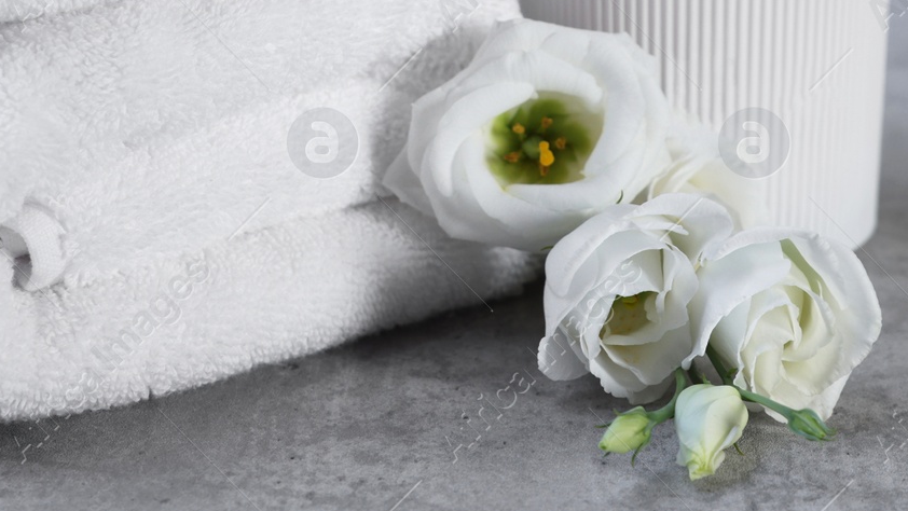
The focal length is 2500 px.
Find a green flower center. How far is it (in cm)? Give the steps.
Position in the image: (541, 141)
Opposite edges: (486, 161), (600, 121)
Span in pixels = sqrt((600 - 486)^2 + (161 - 121)^2) = 121 px
Actual span: about 2.5 cm
Depth = focal length * actual span / span in pixels = 2500 * 2.5 / 121 = 51.7 cm
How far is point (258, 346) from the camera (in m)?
0.505
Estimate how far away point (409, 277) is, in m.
0.528
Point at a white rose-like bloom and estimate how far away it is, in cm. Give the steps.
Position in the image: (536, 135)
Opposite edges: (398, 196), (657, 79)
Span in pixels = sqrt((657 - 398)^2 + (196 - 79)^2) = 284 px
Actual span: about 5.7 cm
Depth = focal length * actual span / span in pixels = 2500 * 5.7 / 284 = 50.2 cm
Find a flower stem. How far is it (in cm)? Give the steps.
Position in the image: (772, 405)
Opposite edges: (707, 357), (829, 438)
Span in pixels = sqrt((829 - 707)^2 + (438 - 357)^2) = 146 px
Actual span: about 2.8 cm
Depth = focal length * actual span / span in pixels = 2500 * 2.8 / 146 = 47.9 cm
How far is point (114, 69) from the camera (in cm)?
47.4
